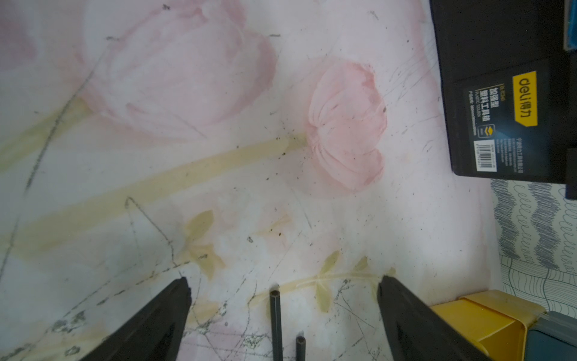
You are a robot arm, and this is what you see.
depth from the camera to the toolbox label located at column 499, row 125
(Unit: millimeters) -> 240 millimetres.
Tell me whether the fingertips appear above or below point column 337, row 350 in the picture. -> Above.
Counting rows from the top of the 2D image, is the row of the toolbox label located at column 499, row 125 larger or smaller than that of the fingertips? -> Smaller.
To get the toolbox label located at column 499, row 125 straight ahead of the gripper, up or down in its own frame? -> Up.
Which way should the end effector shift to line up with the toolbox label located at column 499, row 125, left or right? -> Right.
